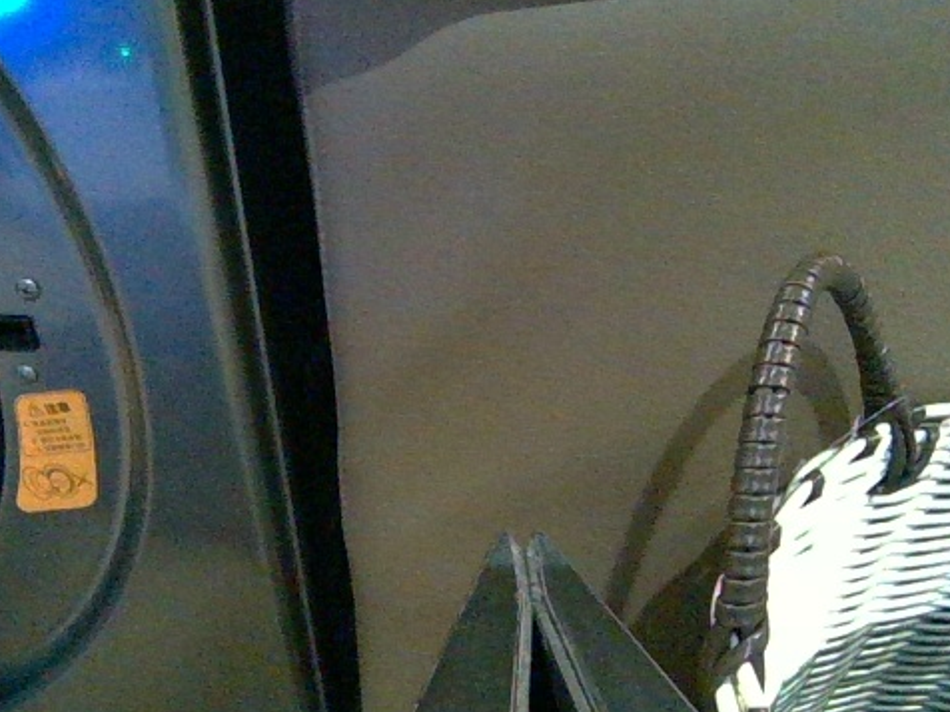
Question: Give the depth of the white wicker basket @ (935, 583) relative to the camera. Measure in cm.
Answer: 37.1 centimeters

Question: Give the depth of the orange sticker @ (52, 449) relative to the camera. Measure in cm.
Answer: 34.4 centimeters

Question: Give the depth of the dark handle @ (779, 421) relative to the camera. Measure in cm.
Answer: 20.6 centimeters

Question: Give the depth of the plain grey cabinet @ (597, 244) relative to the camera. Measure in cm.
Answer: 29.8 centimeters

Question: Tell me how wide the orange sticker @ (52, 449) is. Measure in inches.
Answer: 1.4 inches

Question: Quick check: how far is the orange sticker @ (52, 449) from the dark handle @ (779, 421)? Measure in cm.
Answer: 29.2 centimeters

